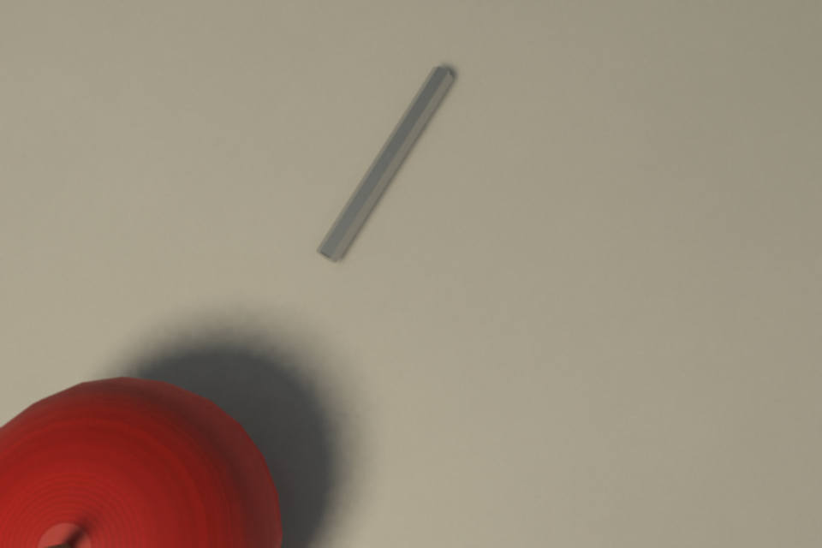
<question>How far away does the spot at (169, 194) sit from the point where this was shot in inches?</question>
<answer>8.8 inches or so.</answer>
<question>How far is the spot at (614, 491) from me, looking through this camera in inches?</question>
<answer>That's 8.2 inches.</answer>
<question>Compared with the spot at (441, 515), is the spot at (19, 454) closer to the camera? (yes/no)</question>
<answer>yes</answer>
<question>What distance separates the spot at (131, 428) from the camera in inches?</question>
<answer>Depth: 6.4 inches.</answer>
<question>Judge whether the spot at (167, 384) lies more than 3 inches away from the camera. (yes/no)</question>
<answer>yes</answer>
